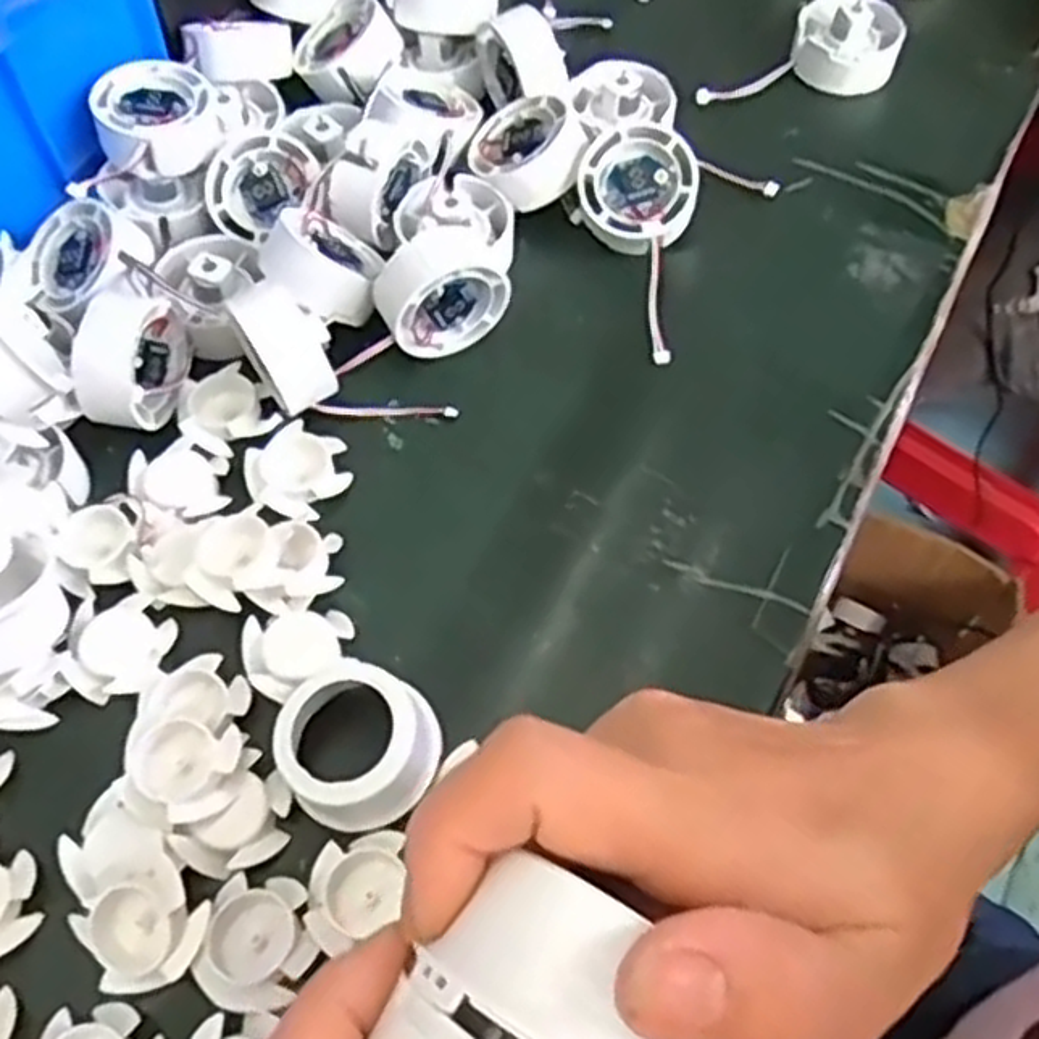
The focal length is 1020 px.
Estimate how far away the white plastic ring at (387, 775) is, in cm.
34.6
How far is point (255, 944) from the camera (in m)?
0.318
